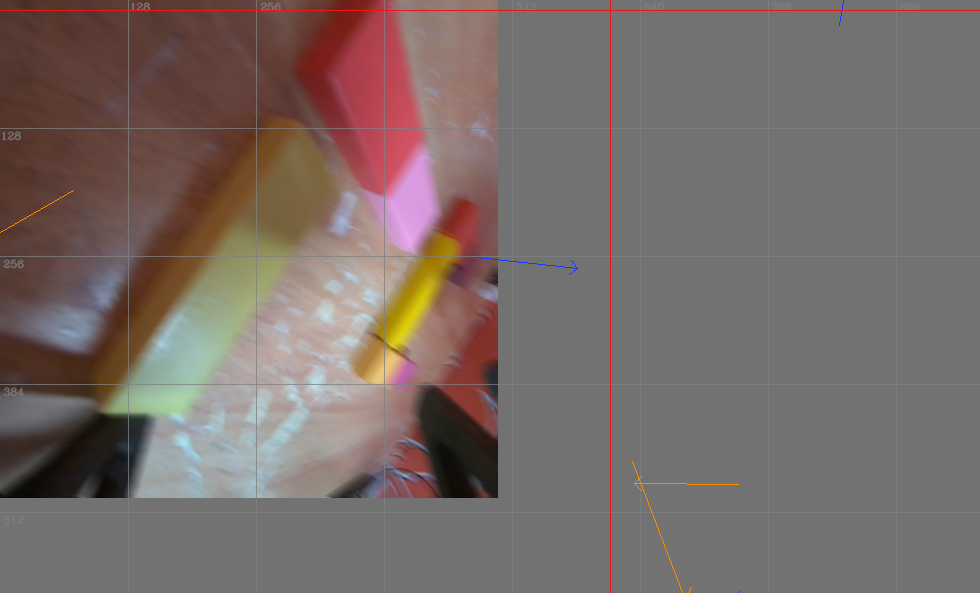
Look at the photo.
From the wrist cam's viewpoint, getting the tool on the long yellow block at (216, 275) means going up.
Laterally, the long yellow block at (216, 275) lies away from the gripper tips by 0.018m left.
